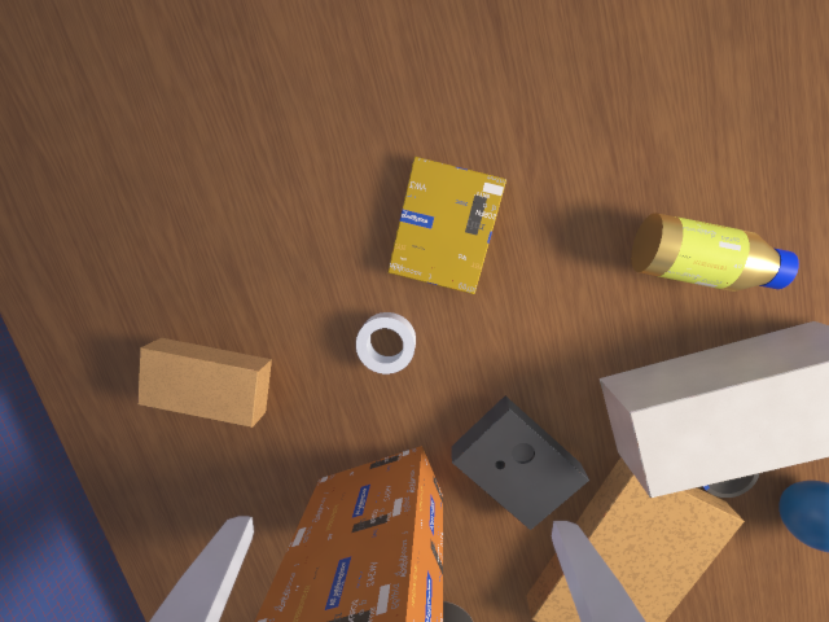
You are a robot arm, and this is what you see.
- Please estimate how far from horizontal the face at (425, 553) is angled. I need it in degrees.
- 90 degrees
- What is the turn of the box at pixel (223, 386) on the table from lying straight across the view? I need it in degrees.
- 10 degrees
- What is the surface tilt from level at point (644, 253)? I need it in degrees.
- 90 degrees
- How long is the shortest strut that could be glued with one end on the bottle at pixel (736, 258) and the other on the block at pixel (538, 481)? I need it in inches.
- 6 in
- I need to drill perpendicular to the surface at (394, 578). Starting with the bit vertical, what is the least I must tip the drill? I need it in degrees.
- 90 degrees
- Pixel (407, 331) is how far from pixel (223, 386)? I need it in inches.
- 7 in
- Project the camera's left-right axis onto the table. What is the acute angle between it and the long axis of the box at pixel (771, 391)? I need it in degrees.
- 18 degrees
